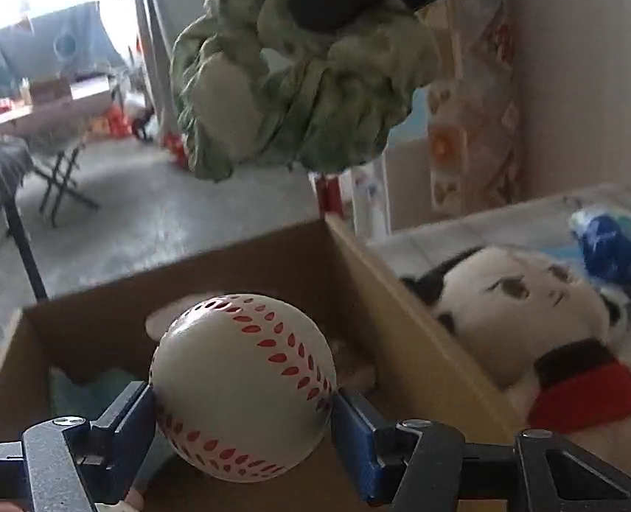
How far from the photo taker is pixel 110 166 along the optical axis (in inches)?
107.51

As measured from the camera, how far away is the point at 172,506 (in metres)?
0.326

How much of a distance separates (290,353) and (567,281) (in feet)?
0.898

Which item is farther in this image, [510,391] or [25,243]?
[25,243]

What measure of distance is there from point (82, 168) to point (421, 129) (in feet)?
7.341

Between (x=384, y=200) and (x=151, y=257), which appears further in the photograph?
(x=151, y=257)

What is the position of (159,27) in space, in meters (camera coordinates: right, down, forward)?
(-0.711, -1.088, 2.388)

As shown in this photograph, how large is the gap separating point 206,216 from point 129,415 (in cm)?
185.1

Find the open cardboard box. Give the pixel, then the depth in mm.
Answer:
[397, 299], 311 mm

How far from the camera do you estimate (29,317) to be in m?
0.398

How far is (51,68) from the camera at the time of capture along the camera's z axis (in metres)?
3.343

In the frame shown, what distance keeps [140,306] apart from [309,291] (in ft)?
0.452

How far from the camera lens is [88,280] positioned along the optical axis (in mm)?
1584

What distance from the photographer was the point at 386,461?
0.097m

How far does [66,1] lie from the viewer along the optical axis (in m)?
3.061

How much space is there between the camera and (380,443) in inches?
3.93

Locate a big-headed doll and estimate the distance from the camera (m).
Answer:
[523, 314], 0.310 m

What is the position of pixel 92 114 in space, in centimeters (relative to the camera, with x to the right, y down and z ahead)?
(-102.1, -66.7, 236.7)

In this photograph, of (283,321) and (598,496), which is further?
(283,321)
